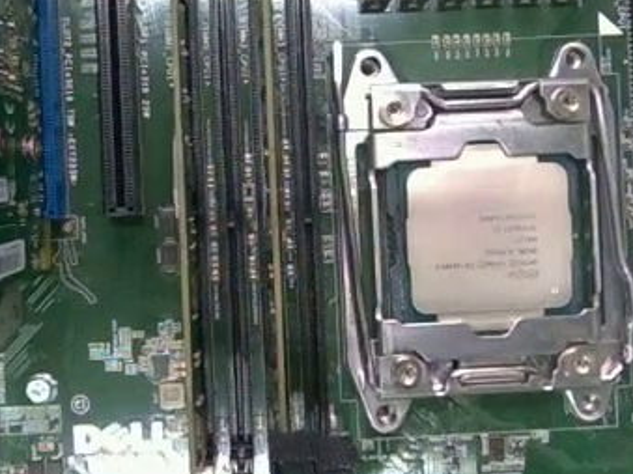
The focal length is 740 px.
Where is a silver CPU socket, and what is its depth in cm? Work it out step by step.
Location: (492, 230)
Opposite edges: (476, 83), (492, 390)
Size in the image = sqrt((492 - 476)^2 + (390 - 83)^2) = 307 px
True size ≈ 8.2 cm
Distance = focal length * true size / size in the image = 740 * 8.2 / 307 = 19.8 cm
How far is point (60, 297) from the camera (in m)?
0.200
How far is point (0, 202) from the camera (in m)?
0.158
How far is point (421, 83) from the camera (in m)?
0.198
